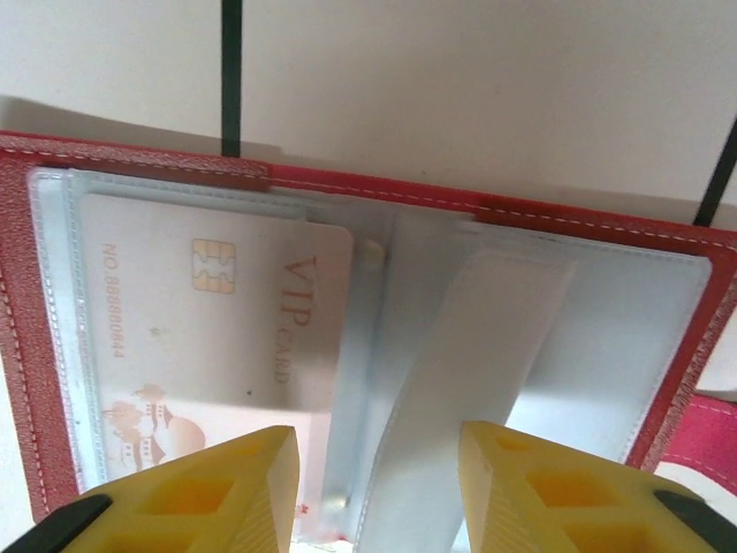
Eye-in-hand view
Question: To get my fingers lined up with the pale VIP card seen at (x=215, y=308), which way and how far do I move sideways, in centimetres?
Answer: 3.4 centimeters left.

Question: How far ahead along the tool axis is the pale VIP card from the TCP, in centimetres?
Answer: Approximately 1.6 centimeters.

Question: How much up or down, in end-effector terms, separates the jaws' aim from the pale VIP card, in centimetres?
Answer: 2.4 centimeters up.

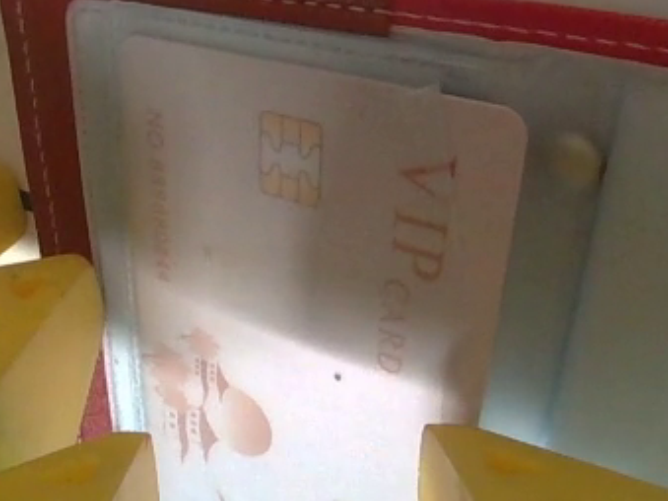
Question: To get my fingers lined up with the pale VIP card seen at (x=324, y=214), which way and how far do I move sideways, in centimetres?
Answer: 0.5 centimeters right.

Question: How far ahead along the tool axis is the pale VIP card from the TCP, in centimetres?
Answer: Approximately 1.7 centimeters.

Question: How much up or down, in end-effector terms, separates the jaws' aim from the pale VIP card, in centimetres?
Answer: 2.5 centimeters up.

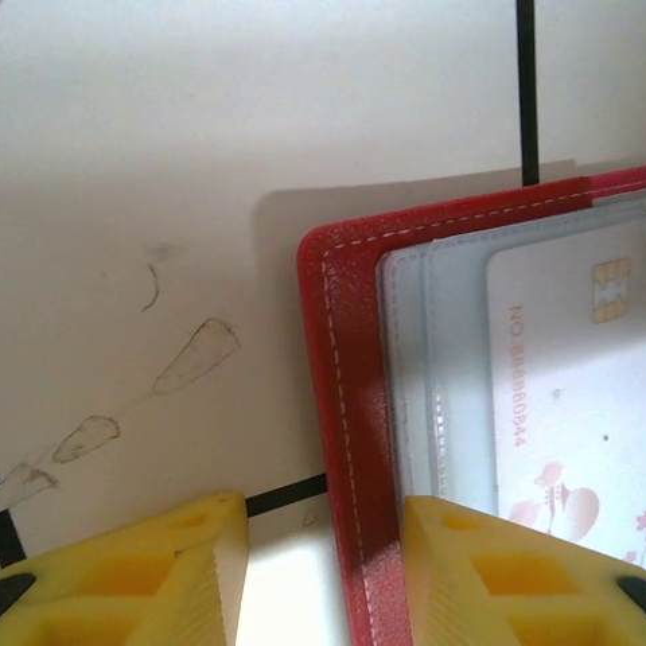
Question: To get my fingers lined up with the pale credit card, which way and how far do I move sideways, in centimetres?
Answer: 5.2 centimeters right.

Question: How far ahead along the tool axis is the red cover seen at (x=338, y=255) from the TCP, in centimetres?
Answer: Approximately 0.8 centimeters.

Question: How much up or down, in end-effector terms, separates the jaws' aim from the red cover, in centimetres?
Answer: 4.6 centimeters up.

